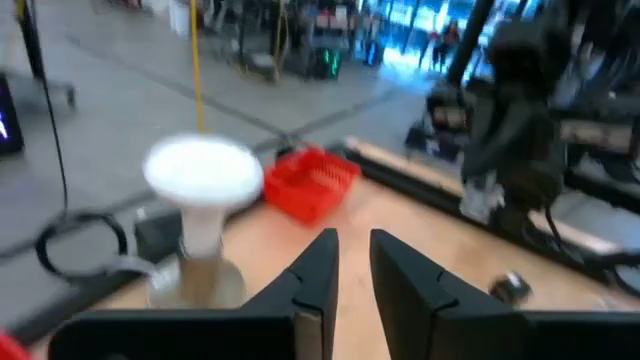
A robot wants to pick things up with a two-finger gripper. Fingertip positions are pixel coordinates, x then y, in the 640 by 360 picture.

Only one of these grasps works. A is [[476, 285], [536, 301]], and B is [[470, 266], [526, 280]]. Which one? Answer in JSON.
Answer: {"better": "A", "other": "misses"}

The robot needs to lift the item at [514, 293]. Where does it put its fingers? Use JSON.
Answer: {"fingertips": [[491, 274], [528, 316]]}

